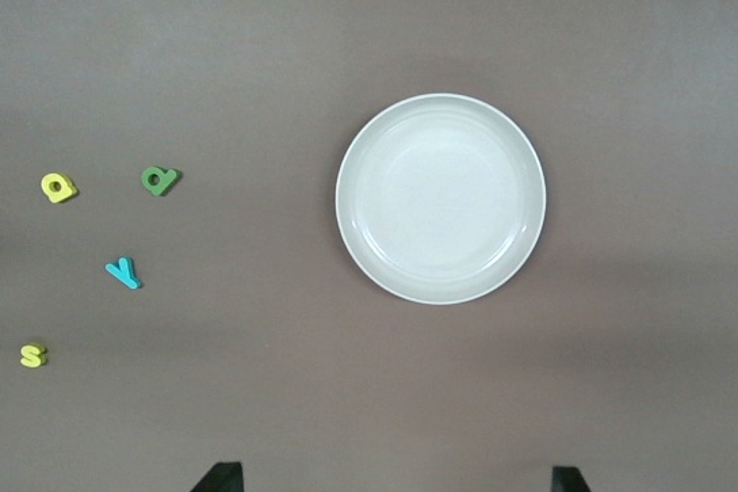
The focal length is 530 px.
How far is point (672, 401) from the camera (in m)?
0.582
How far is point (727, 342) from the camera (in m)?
0.564
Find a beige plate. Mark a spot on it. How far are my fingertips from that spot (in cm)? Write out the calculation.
Where the fingertips would meet: at (402, 477), depth ≈ 16.4 cm
Beige plate: at (439, 198), depth ≈ 51.2 cm
Forward = object depth − fingertip depth = 51.2 − 16.4 = 34.8 cm
Right of the fingertips ≈ 1.3 cm
Down from the fingertips ≈ -14.6 cm
Total distance = √(forward² + right² + down²) = √(34.8² + 1.3² + (-14.6)²) = 37.8 cm
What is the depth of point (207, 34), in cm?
47.0
